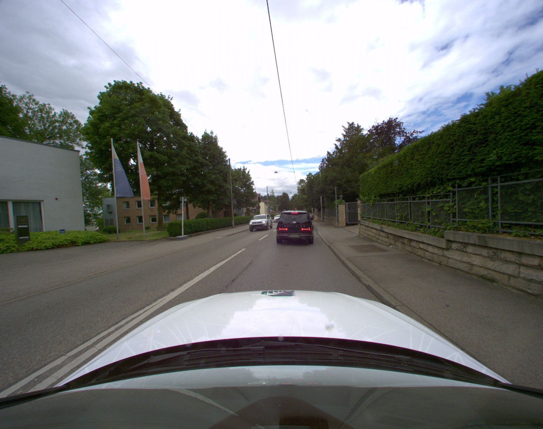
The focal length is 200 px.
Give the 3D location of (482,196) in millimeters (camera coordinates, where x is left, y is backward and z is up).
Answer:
(-3947, -3861, 315)

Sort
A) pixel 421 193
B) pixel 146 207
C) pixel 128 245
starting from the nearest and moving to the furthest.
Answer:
pixel 421 193 < pixel 128 245 < pixel 146 207

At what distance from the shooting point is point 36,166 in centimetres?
1516

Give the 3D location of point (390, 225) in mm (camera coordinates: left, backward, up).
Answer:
(-4211, -7414, -439)

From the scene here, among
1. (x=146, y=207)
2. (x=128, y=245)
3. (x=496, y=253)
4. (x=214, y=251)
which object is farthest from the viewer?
(x=146, y=207)

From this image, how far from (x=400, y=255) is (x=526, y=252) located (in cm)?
311

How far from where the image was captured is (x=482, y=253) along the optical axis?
3722 millimetres

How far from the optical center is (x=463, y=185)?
4.26 m

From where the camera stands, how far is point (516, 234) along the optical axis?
10.8ft

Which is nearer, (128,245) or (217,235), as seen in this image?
(128,245)

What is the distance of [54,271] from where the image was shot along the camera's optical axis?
6.92 metres

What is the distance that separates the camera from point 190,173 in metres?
21.3

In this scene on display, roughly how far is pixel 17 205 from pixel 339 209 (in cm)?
2427

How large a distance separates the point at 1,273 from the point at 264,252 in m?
8.85

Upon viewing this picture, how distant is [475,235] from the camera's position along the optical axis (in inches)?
150

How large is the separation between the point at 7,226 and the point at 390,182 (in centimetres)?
2370

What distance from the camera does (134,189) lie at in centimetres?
1919

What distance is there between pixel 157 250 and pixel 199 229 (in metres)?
8.40

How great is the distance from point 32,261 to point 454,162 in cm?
1468

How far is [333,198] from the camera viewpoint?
20.1 m

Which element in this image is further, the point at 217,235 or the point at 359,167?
the point at 359,167

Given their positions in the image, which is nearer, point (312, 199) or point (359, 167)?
point (359, 167)

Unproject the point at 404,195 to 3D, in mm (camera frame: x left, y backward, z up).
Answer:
(-4314, -6774, 576)
